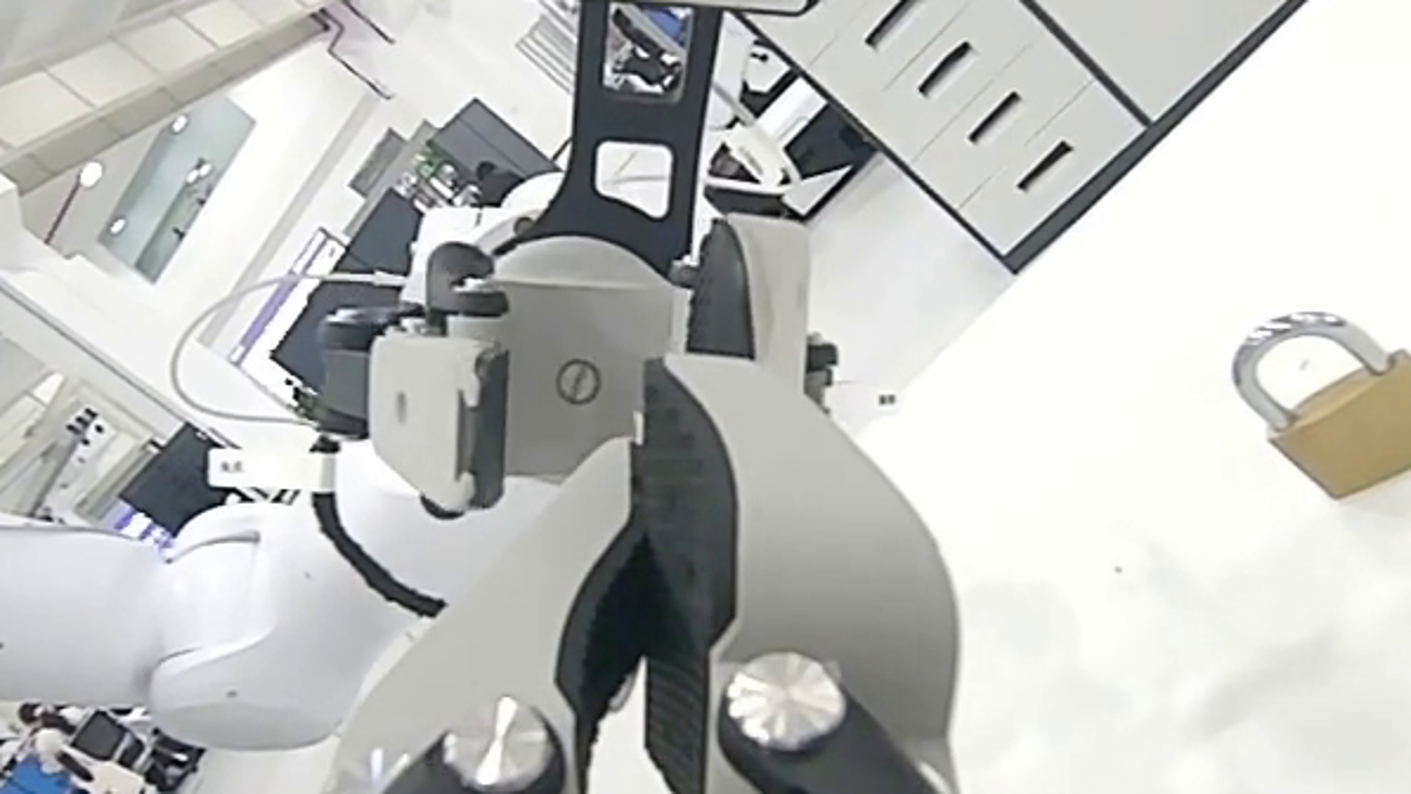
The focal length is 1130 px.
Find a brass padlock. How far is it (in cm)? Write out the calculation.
Location: (1390, 414)
Opposite edges: (1292, 458), (1390, 352)
Size in the image = √((1390 − 1292)² + (458 − 352)²) = 144 px
Actual size ≈ 3.9 cm
Depth = focal length × actual size / size in the image = 1130 × 3.9 / 144 = 30.6 cm
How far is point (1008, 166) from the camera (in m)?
2.157
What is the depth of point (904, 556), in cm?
8.9
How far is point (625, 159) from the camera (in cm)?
28.8
